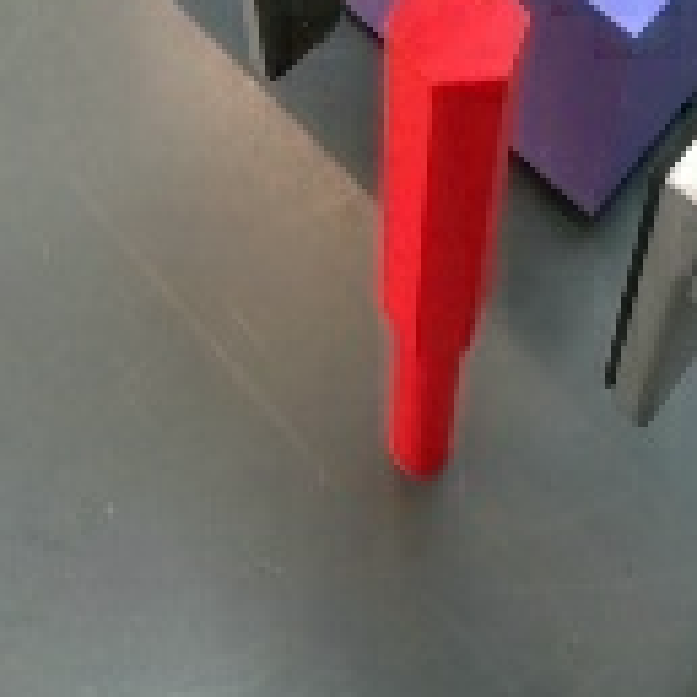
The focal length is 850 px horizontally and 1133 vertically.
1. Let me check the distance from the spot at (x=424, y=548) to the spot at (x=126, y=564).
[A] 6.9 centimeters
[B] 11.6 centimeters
[A] 6.9 centimeters
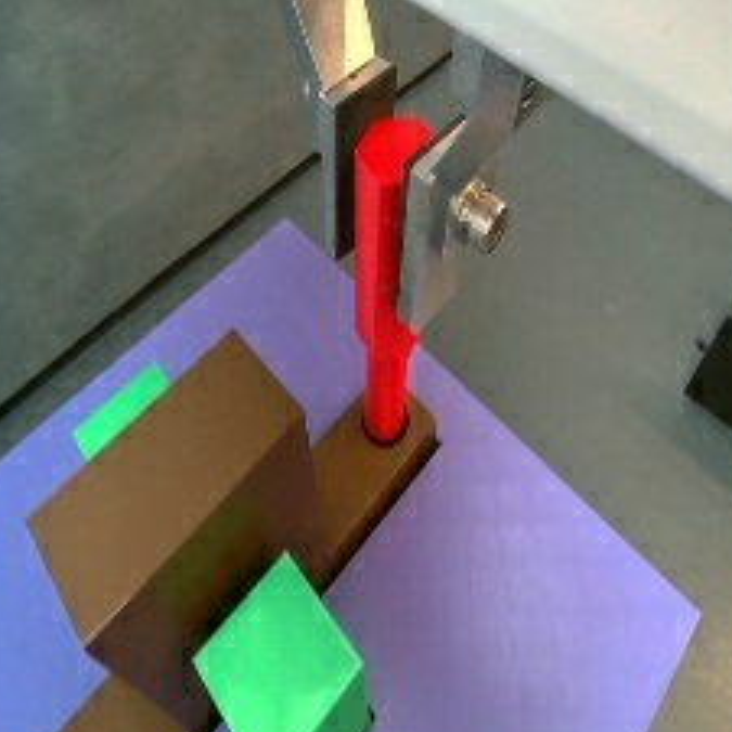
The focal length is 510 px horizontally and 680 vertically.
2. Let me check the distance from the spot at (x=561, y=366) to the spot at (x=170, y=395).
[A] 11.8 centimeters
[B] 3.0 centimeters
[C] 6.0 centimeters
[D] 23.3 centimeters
[D] 23.3 centimeters
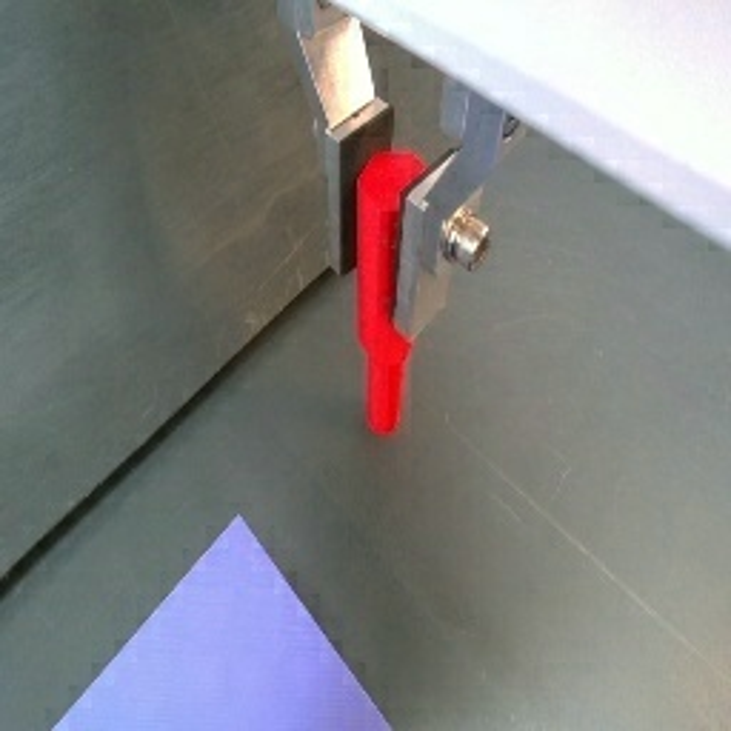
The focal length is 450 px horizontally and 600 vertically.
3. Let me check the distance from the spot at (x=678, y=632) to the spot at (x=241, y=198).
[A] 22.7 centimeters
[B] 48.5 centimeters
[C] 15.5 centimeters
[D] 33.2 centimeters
[A] 22.7 centimeters
